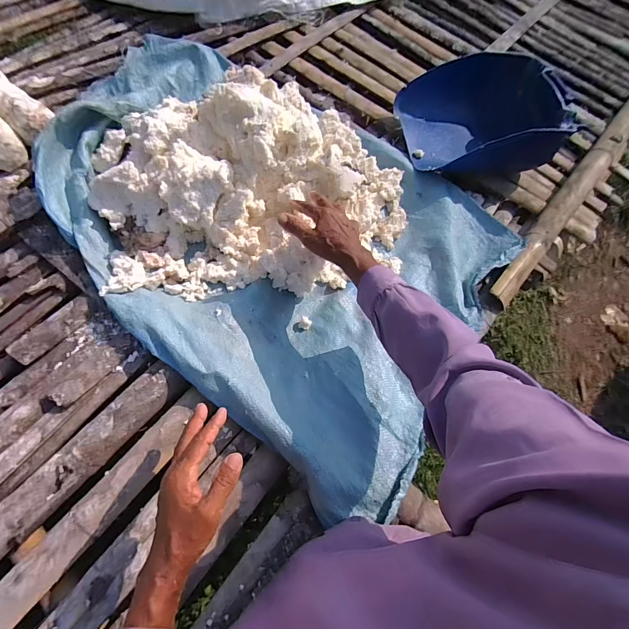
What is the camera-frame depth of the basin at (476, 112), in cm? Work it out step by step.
Edge pixels: (393, 112), (575, 113)
Real size parallel to the image plane ≈ 41.4 cm
Size in pixels = √((575 - 393)² + (113 - 112)²) = 182 px
Focal length ≈ 340 px
Distance from the camera = focal length · real size / size in pixels = 340 · 41.4 / 182 = 77.3 cm
